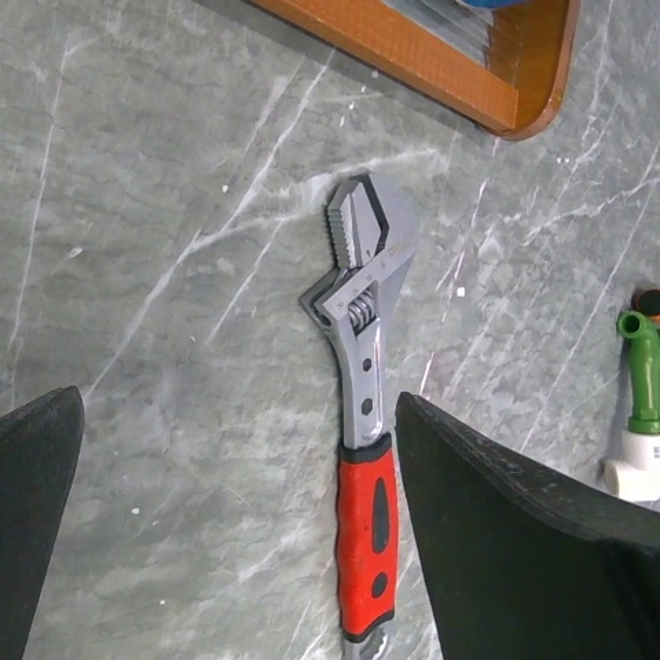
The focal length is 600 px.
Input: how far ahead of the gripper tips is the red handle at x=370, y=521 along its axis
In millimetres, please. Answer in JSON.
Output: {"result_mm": 31}
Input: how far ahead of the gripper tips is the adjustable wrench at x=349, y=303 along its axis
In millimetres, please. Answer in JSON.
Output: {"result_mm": 92}
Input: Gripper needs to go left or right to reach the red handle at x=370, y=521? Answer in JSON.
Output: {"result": "right"}
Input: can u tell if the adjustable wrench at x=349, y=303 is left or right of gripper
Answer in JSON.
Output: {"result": "right"}
